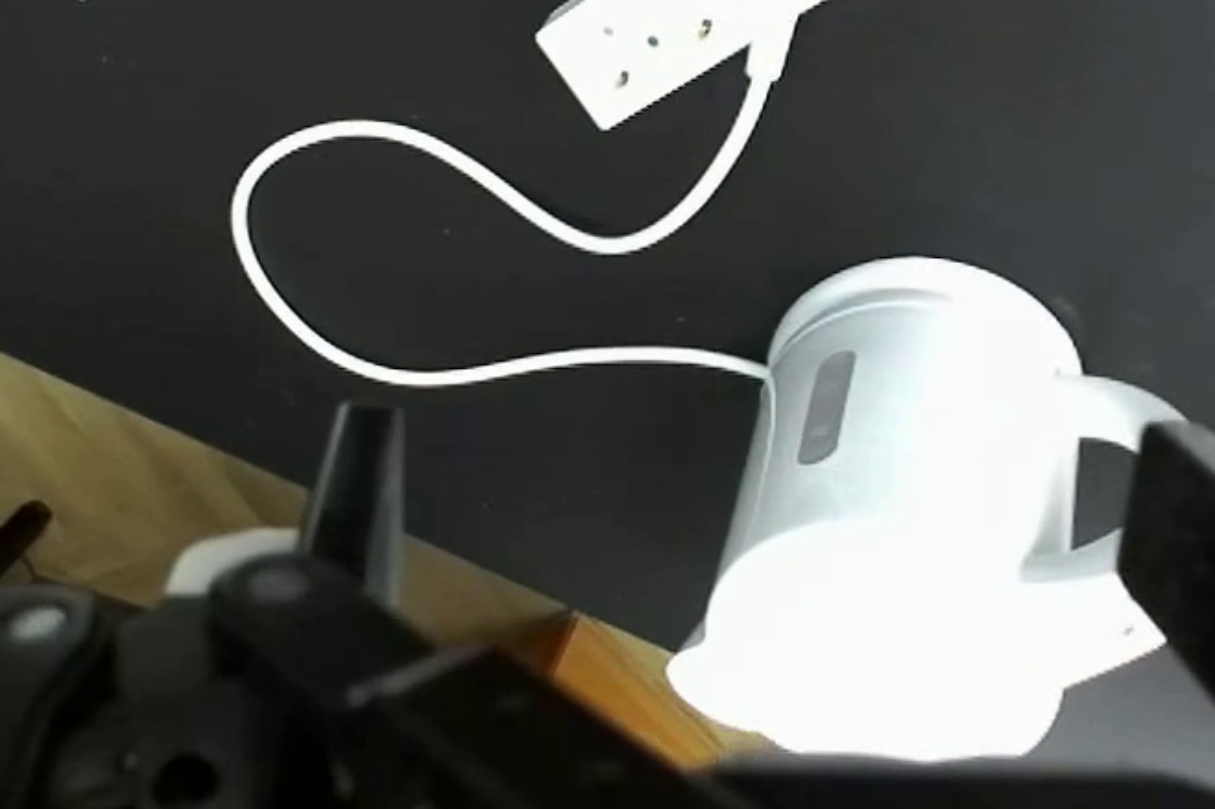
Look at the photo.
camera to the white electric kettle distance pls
45 cm

